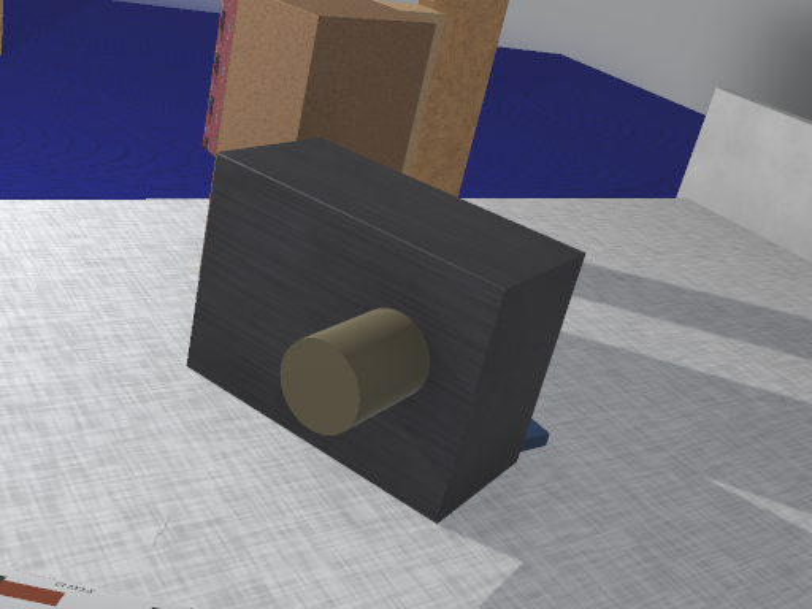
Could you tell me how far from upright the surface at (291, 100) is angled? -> 0 deg.
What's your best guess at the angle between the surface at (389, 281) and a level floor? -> 90 deg.
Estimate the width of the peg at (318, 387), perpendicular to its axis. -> 3.6 centimeters.
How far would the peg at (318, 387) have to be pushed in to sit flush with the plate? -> 4.5 centimeters.
